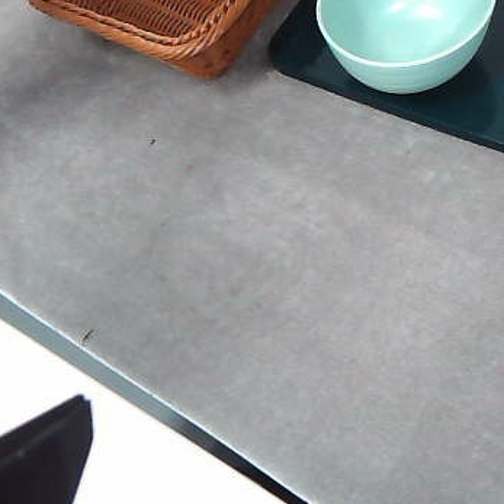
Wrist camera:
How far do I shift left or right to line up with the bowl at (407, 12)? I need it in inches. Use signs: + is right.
+2.2

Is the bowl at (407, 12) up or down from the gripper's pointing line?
up

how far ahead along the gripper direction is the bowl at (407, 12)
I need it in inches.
16.6

